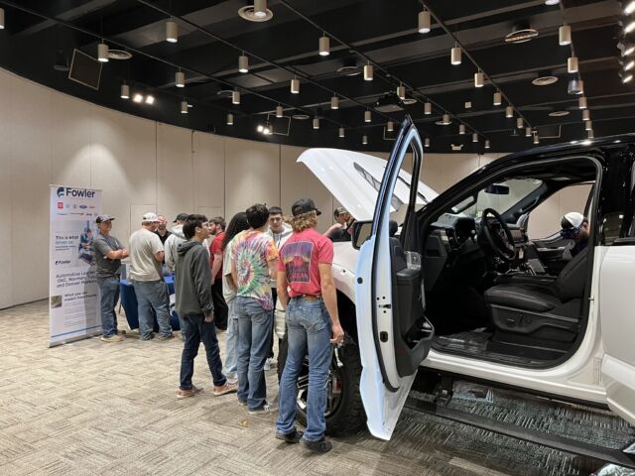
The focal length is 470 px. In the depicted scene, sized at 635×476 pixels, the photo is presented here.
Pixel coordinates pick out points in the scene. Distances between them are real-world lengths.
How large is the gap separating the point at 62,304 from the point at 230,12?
4063mm

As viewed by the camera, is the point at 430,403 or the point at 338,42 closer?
the point at 430,403

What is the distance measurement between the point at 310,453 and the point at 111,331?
3700 millimetres

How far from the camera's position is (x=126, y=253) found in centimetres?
562

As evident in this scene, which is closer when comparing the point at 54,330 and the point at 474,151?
the point at 54,330

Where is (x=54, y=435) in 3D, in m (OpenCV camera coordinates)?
(-1.69, 1.27, 3.04)

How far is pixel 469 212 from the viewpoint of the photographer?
14.5ft

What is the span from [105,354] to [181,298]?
2.09m

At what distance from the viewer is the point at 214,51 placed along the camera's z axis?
7.48 meters

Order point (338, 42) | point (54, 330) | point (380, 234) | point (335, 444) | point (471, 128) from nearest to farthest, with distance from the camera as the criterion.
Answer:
1. point (380, 234)
2. point (335, 444)
3. point (54, 330)
4. point (338, 42)
5. point (471, 128)

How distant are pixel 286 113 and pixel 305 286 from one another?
29.5 ft

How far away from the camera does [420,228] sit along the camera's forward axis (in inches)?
109

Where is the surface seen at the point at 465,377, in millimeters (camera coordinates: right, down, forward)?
(780, 733, 2496)

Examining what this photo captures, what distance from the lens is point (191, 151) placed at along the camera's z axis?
10.5 metres

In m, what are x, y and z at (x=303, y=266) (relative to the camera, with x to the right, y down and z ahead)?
(-0.08, 0.16, 2.74)

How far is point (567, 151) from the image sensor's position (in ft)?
7.66

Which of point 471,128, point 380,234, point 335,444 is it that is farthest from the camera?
point 471,128

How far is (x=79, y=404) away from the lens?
3.57 metres

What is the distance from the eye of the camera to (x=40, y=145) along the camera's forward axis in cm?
790

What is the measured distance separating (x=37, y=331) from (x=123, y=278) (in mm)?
1220

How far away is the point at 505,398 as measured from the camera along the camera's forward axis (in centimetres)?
357

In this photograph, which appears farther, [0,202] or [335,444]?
[0,202]

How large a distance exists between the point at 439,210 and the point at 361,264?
0.79 meters
